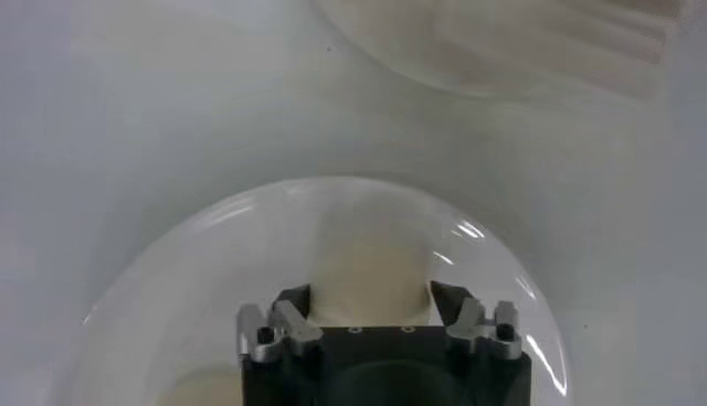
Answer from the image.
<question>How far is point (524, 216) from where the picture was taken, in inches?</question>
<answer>about 10.1 inches</answer>
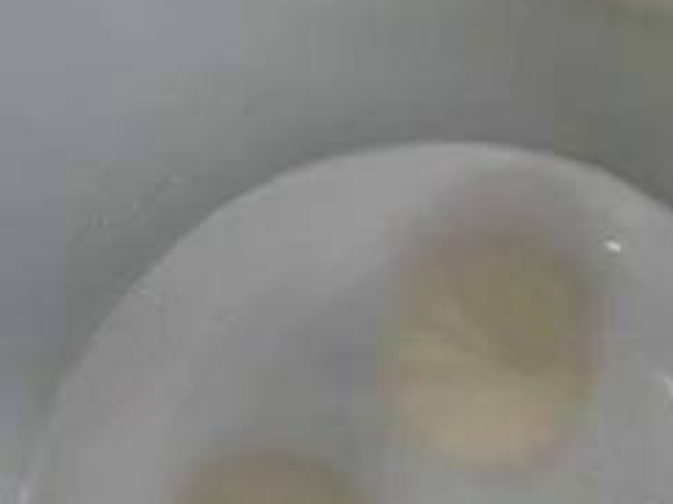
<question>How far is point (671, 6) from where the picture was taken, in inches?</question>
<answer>about 14.9 inches</answer>
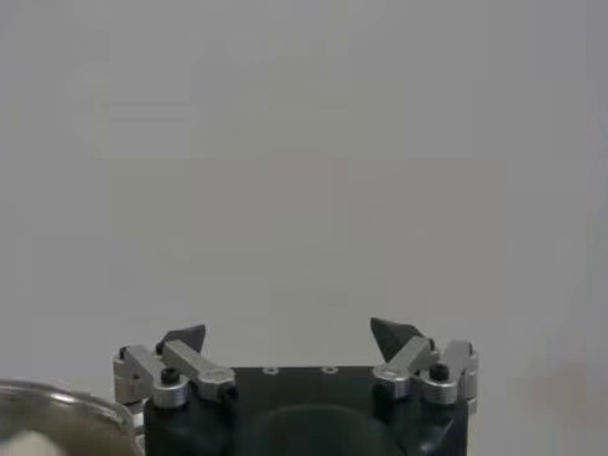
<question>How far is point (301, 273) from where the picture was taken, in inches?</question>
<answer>about 20.2 inches</answer>
